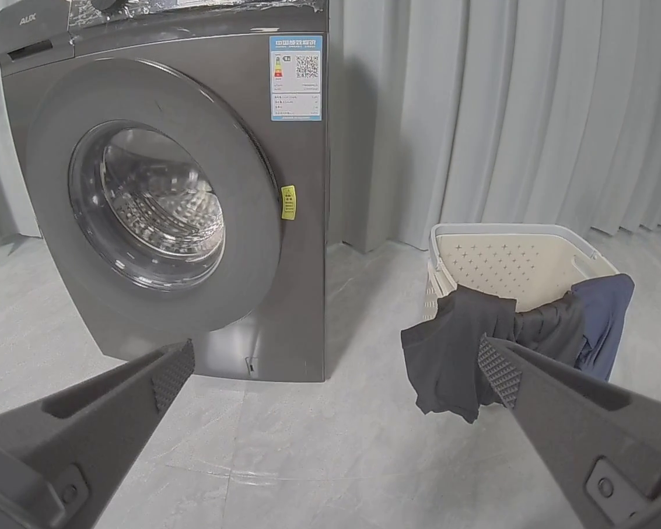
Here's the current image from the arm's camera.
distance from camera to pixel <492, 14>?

26.2 inches

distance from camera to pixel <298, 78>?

12.9 inches

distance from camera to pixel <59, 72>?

11.7 inches

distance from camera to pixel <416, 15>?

28.1 inches

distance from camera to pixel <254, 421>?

25.4 inches

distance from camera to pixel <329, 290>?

39.5 inches

